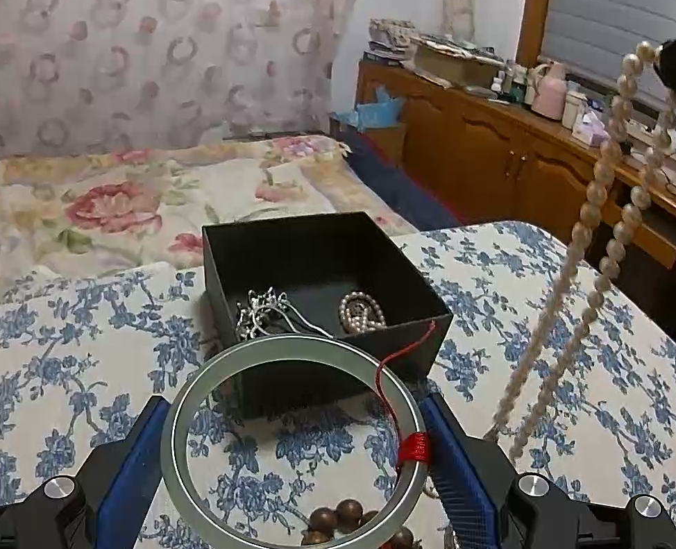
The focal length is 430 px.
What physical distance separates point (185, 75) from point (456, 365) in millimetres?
1964

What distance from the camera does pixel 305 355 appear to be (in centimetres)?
12.8

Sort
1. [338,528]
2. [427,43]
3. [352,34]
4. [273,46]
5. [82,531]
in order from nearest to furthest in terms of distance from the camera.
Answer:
[82,531]
[338,528]
[427,43]
[273,46]
[352,34]

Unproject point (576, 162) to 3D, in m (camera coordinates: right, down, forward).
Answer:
(0.813, -0.383, 1.252)

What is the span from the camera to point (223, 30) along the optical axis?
1740 millimetres

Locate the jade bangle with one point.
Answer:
(295,455)

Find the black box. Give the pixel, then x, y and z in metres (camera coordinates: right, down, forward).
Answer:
[326, 299], at (-0.009, 0.019, 0.332)

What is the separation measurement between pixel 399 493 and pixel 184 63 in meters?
2.085

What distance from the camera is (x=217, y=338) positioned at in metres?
0.282

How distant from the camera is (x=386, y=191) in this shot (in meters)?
1.238

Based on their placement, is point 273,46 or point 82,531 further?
point 273,46

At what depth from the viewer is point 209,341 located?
0.279 m

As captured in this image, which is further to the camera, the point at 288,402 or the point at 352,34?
the point at 352,34

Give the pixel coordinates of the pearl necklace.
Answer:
(590, 214)

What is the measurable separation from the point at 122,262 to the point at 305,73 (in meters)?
1.641

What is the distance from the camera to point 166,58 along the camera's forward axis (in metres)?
1.686

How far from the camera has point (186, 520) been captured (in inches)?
3.32

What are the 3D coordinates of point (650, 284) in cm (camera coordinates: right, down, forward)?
(104.7, 1.9, 114.3)

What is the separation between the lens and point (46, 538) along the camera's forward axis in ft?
0.162

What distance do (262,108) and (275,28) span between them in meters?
0.430
